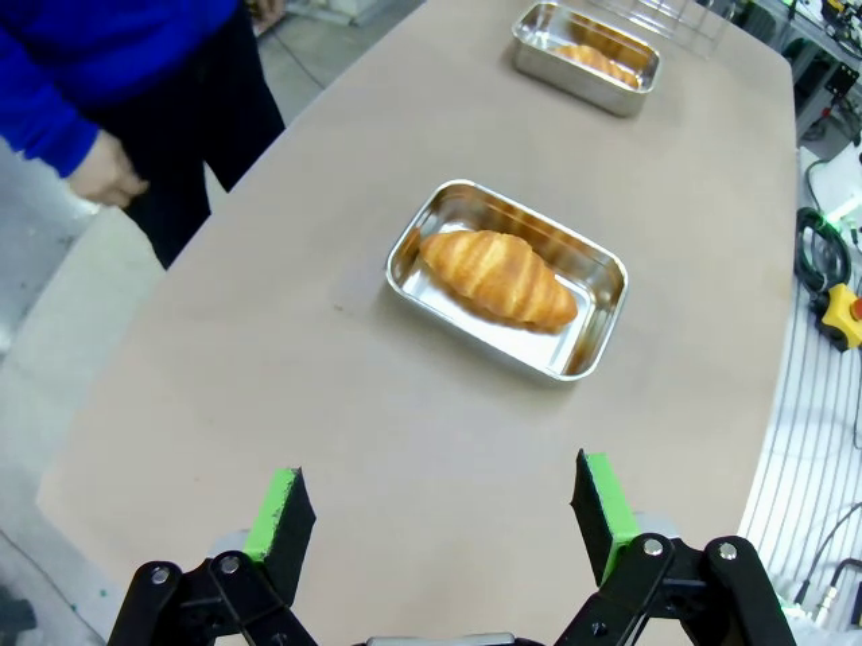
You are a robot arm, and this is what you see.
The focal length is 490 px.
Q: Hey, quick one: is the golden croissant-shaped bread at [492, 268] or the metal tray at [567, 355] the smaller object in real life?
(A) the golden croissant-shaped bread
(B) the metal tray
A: A
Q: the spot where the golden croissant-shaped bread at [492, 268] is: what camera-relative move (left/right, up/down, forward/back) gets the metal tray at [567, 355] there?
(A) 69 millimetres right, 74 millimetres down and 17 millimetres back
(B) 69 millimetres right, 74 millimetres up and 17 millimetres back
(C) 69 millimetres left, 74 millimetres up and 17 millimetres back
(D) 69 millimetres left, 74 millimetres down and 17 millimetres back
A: C
